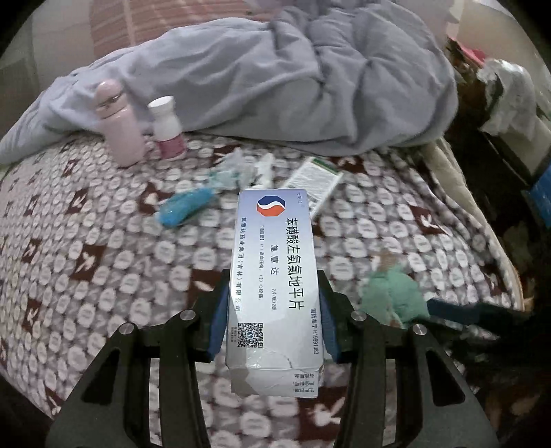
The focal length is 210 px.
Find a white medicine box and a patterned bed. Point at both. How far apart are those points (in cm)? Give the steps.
White medicine box: at (273, 276), depth ≈ 10.4 cm
Patterned bed: at (103, 241), depth ≈ 21.6 cm
Difference in the image plane ≈ 22.5 cm
Depth difference = 21.6 - 10.4 = 11.2 cm
Distance = sqrt(difference in the image plane^2 + depth difference^2) = sqrt(22.5^2 + 11.2^2) = 25.1 cm
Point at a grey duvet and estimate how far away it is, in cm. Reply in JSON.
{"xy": [292, 76], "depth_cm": 23.9}
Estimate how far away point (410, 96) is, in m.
0.23
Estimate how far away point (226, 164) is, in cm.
26.0
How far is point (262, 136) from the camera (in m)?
0.32
